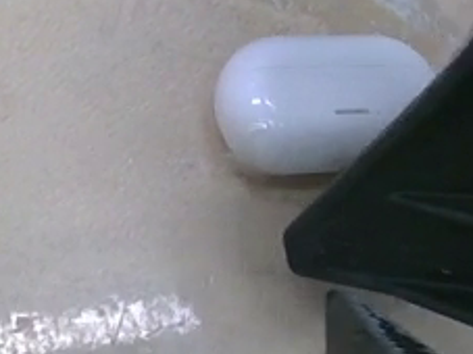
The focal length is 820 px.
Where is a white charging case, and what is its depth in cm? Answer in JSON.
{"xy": [305, 103], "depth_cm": 21.8}
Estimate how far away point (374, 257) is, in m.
0.182
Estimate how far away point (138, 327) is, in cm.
21.0
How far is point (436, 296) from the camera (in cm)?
17.2
